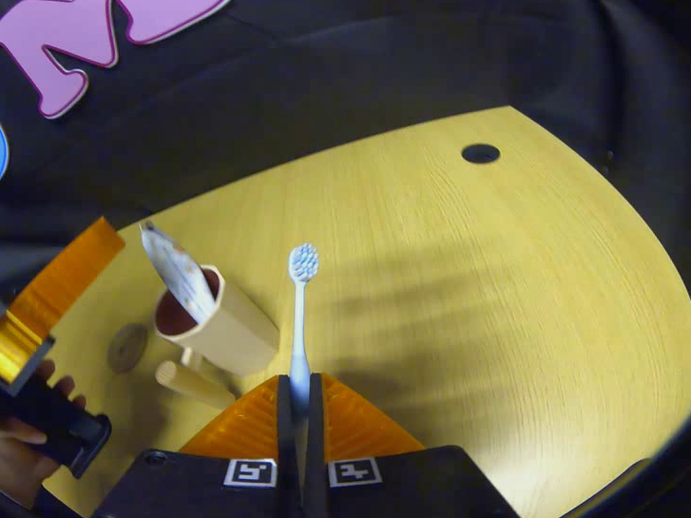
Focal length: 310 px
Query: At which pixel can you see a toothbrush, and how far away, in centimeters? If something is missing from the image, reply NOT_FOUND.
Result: (301,324), 15.1 centimetres
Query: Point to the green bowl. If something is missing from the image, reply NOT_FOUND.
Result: NOT_FOUND
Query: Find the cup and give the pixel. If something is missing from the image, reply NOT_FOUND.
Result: (223,329)
